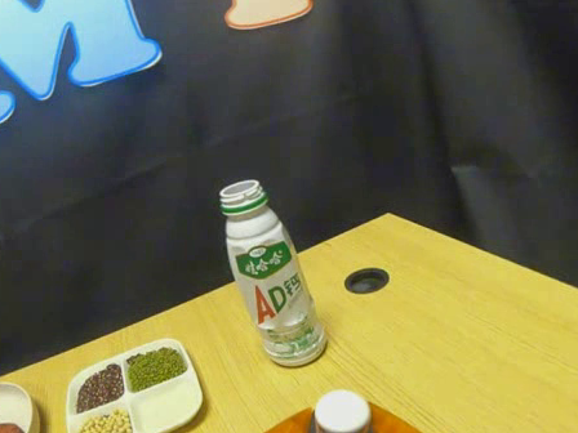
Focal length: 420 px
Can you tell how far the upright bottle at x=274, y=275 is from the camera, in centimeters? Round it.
33 centimeters
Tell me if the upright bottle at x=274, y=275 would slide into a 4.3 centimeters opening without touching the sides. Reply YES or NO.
NO
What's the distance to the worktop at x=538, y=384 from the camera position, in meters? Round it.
0.30 meters
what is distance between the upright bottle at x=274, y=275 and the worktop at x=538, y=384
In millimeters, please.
237 millimeters
